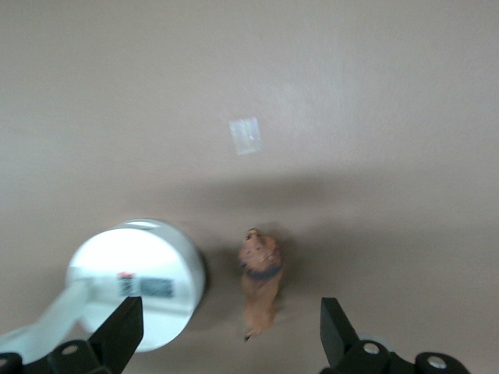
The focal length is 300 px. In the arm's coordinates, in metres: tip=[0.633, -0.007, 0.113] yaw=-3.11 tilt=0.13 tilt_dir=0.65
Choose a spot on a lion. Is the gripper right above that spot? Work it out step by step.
Lion: pixel (262, 283)
Spot straight below the gripper: (245, 266)
Error right in the image ≈ 0.012 m
Error up in the image ≈ -0.015 m
Image right, in the arm's axes = (cos(yaw), sin(yaw)) = (cos(-3.11), sin(-3.11)) = (-1.000, -0.032)
Image up, in the arm's axes = (-sin(yaw), cos(yaw)) = (0.032, -1.000)
Move = error right × image right + error up × image up = 0.012 × (-1.000, -0.032) + (-0.015) × (0.032, -1.000) = (-0.012, 0.015) m
Goal = tip + move = (0.633, -0.007) + (-0.012, 0.015) = (0.621, 0.008) m
Distance to move = √((-0.012)² + 0.015²) = 0.019 m
Lined up (within 0.02 m)? 0.019 < 0.02, so yes
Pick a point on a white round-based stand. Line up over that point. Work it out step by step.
White round-based stand: pixel (136, 281)
Spot straight below the gripper: (245, 266)
Error right in the image ≈ -0.106 m
Error up in the image ≈ -0.036 m
Image right, in the arm's axes = (cos(yaw), sin(yaw)) = (cos(-3.11), sin(-3.11)) = (-1.000, -0.032)
Image up, in the arm's axes = (-sin(yaw), cos(yaw)) = (0.032, -1.000)
Move = error right × image right + error up × image up = -0.106 × (-1.000, -0.032) + (-0.036) × (0.032, -1.000) = (0.105, 0.039) m
Goal = tip + move = (0.633, -0.007) + (0.105, 0.039) = (0.738, 0.032) m
Distance to move = √(0.105² + 0.039²) = 0.112 m
Lined up before moving (within 0.02 m)? 0.112 ≥ 0.02, so no
